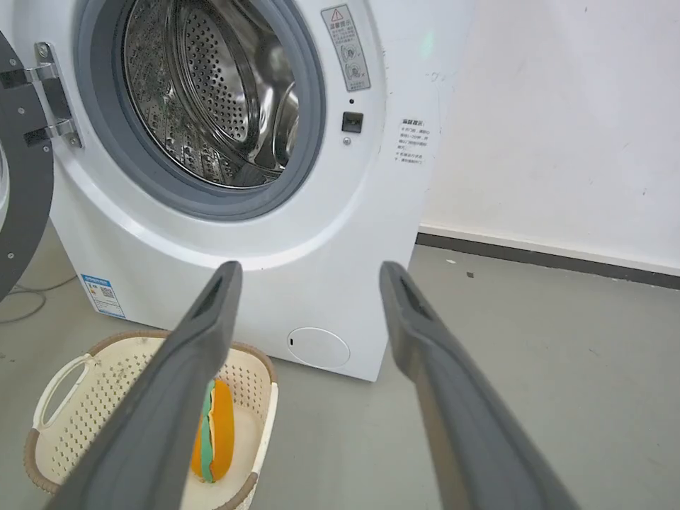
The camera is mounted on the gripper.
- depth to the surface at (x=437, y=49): 12.8 in
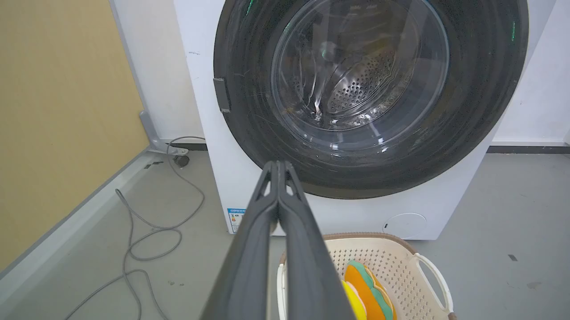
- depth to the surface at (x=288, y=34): 14.7 in
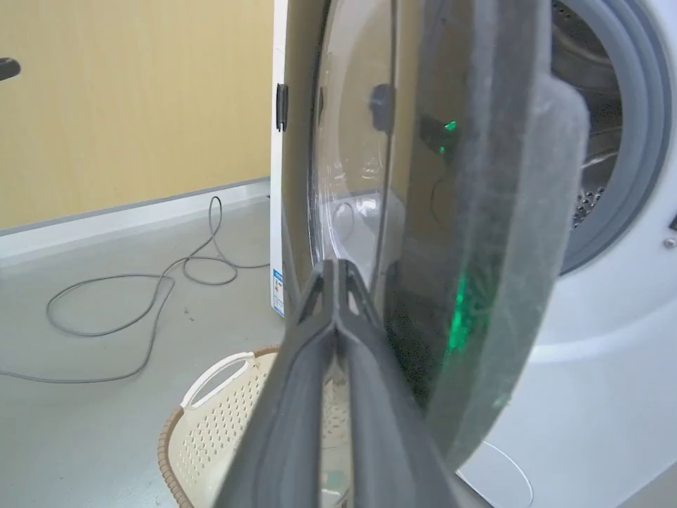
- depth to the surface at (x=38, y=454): 19.5 in
